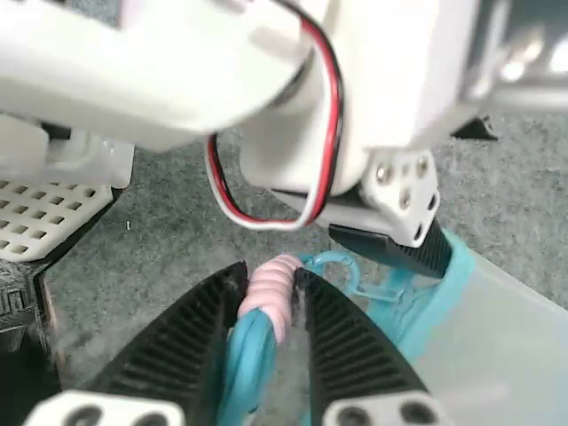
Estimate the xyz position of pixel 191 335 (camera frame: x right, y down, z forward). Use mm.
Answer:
(-24, 30, 97)

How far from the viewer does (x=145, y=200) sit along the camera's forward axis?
23.2 centimetres

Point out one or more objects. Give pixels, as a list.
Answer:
- pouch (506,337)

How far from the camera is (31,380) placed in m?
0.210

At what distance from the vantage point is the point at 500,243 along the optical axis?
26.9 centimetres

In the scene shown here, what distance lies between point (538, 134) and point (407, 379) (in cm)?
26.9

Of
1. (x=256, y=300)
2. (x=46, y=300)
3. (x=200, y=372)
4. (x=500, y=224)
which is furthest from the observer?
(x=500, y=224)

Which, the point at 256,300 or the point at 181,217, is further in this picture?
the point at 181,217

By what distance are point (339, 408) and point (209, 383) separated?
3.0 cm

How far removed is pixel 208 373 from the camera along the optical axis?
88mm

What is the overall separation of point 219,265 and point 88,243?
7.3 centimetres

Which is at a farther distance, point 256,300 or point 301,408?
point 301,408

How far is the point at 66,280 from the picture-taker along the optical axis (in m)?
0.220

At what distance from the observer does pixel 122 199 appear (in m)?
0.230

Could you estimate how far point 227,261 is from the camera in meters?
0.236

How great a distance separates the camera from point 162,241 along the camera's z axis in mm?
231

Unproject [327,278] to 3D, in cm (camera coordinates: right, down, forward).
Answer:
(2.2, 4.0, 24.7)
